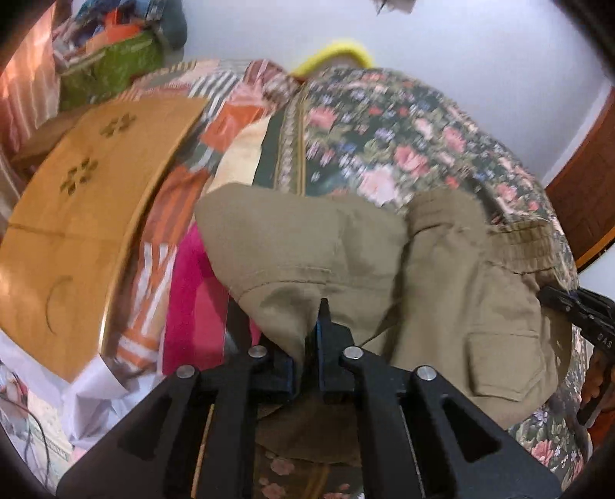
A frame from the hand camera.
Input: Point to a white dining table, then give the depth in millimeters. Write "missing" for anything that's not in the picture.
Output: missing
